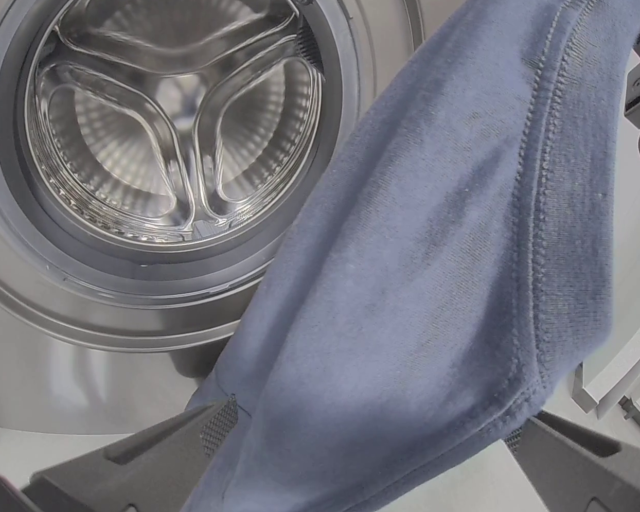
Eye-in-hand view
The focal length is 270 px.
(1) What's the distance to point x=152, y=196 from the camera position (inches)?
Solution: Depth: 17.7 in.
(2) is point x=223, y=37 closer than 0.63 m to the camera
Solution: yep
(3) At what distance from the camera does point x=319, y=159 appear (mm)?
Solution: Roughly 263 mm from the viewpoint.
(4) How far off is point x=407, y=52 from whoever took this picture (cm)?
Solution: Approximately 20.8 cm.
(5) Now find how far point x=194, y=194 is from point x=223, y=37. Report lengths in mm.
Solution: The distance is about 278 mm.
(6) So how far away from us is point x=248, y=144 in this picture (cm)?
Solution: Somewhere near 48.8 cm.
